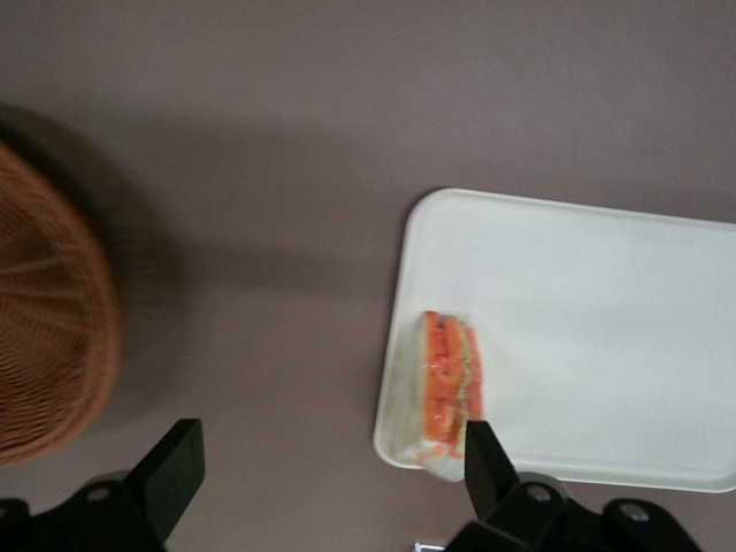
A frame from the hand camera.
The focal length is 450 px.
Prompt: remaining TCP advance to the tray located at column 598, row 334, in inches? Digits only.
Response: 8.5

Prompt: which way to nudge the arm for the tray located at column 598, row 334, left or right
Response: right

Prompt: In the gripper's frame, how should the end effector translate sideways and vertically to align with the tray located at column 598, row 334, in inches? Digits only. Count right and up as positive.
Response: (8.3, -1.1)

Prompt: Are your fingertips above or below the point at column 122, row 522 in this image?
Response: above

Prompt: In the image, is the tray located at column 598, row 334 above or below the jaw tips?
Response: above

